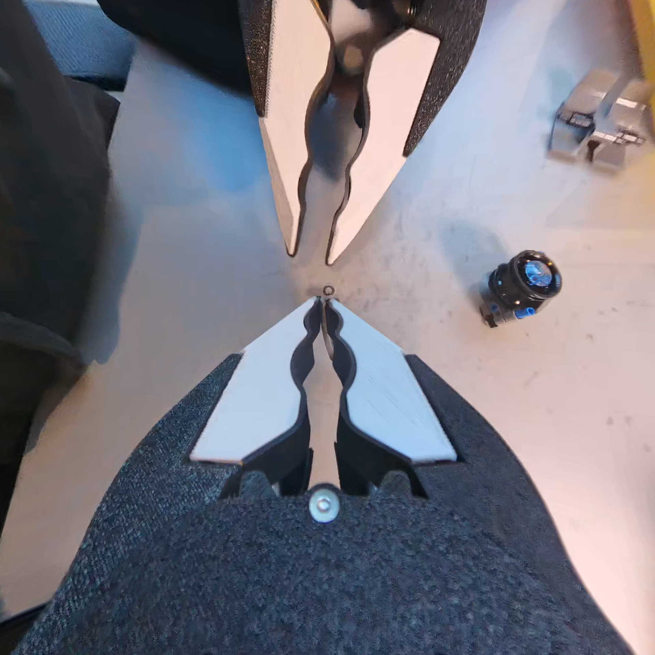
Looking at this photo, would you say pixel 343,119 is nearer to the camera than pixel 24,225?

no

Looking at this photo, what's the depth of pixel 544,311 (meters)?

~0.19 m

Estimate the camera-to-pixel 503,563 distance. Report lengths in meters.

~0.04 m

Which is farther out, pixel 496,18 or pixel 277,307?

pixel 496,18

